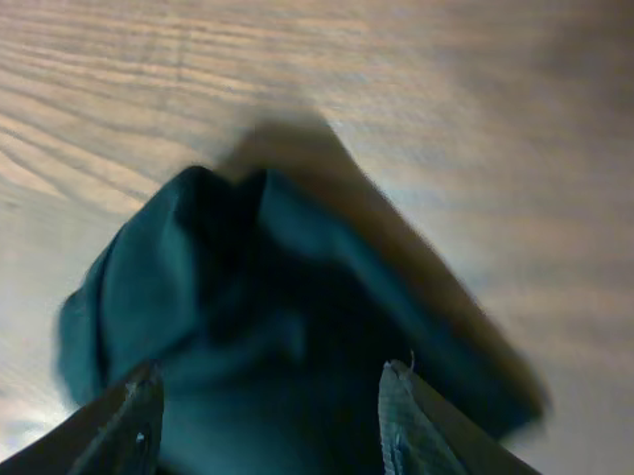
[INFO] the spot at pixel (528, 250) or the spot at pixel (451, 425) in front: the spot at pixel (451, 425)
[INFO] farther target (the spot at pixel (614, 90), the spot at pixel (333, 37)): the spot at pixel (333, 37)
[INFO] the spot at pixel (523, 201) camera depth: 18.1 centimetres
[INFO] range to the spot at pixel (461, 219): 19.0 centimetres
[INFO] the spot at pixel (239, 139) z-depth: 21.5 centimetres
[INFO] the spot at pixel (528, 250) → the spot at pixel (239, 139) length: 14.0 centimetres
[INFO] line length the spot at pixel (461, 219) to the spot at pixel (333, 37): 9.7 centimetres
